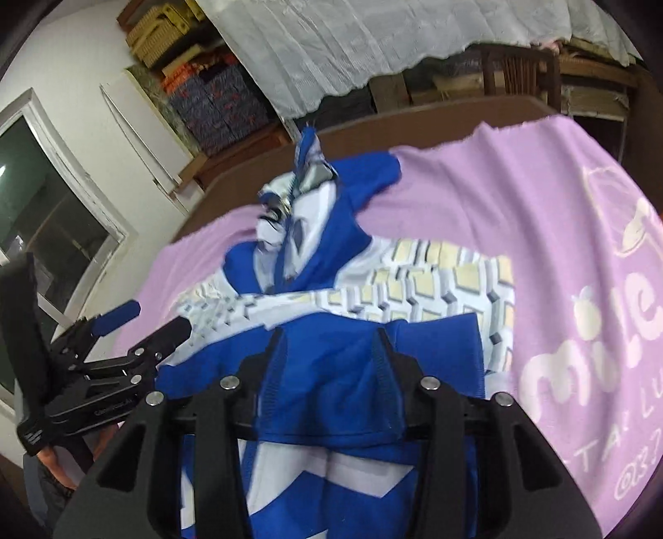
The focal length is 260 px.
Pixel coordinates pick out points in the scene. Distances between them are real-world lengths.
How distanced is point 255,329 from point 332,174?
0.192m

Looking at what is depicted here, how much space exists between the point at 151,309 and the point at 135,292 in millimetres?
886

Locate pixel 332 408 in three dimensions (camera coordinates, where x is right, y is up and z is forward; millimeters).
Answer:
(3, -87, 147)

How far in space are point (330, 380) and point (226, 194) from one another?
0.499 meters

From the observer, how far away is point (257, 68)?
2.516ft

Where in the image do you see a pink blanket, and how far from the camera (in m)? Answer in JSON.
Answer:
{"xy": [497, 199], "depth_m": 0.208}

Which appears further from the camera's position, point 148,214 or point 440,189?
point 148,214

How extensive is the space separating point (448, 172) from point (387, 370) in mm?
251

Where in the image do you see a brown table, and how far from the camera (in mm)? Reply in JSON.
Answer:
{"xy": [373, 137], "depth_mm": 400}

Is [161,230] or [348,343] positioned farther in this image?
[161,230]

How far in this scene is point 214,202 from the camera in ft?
1.756

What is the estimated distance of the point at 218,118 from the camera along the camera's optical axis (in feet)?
3.741

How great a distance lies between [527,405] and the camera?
106 millimetres

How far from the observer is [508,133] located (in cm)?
25.7

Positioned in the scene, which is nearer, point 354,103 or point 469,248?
point 469,248

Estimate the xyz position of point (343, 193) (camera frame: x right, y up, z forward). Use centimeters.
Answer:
(1.7, 8.2, 25.8)

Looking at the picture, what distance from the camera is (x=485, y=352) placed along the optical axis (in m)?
0.134

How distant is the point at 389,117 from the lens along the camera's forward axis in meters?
0.438

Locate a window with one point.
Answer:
(42, 187)

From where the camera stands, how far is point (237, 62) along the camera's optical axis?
2.865ft
